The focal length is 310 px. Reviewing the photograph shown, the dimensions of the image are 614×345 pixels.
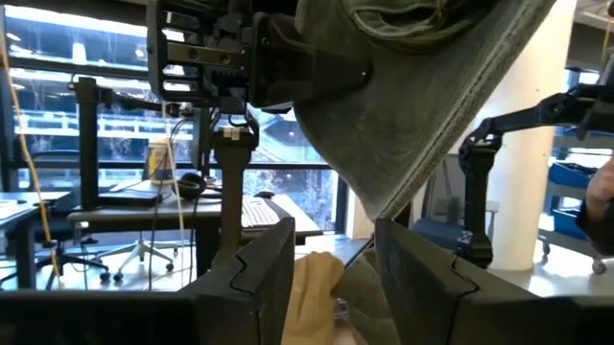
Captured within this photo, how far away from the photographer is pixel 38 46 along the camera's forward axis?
2.775 metres

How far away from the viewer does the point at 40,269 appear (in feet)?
7.322

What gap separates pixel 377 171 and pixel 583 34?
17.034 feet

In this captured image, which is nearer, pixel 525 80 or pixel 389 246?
pixel 389 246

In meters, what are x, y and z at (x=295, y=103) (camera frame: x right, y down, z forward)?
(-0.011, -0.050, 0.217)

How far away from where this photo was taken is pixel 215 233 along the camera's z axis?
39.34 inches

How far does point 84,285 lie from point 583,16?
5878 mm

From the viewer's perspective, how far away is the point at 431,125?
14.1 cm

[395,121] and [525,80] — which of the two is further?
[525,80]

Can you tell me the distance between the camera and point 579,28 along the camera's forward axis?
375.5 cm

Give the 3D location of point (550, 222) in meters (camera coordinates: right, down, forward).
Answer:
(2.534, 0.499, 3.245)

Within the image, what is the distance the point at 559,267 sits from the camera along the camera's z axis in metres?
3.081

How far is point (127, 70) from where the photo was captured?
10.017 feet

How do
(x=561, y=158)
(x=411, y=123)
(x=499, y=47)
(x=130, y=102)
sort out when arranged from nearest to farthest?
(x=499, y=47)
(x=411, y=123)
(x=130, y=102)
(x=561, y=158)

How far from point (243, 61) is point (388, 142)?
11.0 cm

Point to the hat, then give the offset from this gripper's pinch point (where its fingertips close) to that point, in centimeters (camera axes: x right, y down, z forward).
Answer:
(413, 114), offset (4.0, -4.9, 4.1)

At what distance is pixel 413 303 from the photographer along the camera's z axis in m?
0.078

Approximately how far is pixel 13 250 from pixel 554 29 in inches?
166.60
